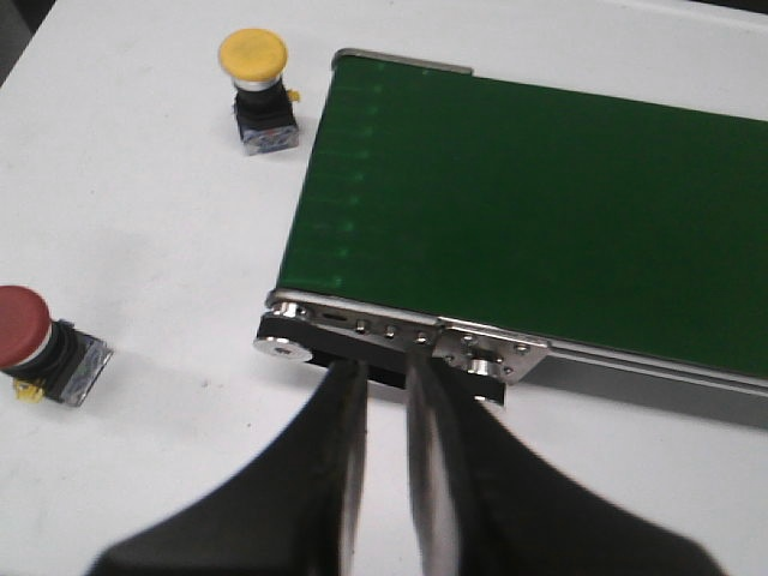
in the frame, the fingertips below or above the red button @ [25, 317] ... below
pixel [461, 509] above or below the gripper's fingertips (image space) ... below
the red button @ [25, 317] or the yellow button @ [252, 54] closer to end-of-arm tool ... red button
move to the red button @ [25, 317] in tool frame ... 152 mm to the left / 40 mm down / 137 mm forward
